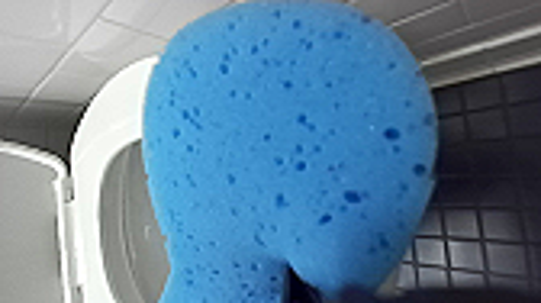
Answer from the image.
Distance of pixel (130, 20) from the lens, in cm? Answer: About 26.4 centimeters.
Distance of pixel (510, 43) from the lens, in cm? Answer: About 38.0 centimeters.
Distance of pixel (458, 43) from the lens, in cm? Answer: About 37.1 centimeters.
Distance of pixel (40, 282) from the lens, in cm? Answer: About 41.7 centimeters.
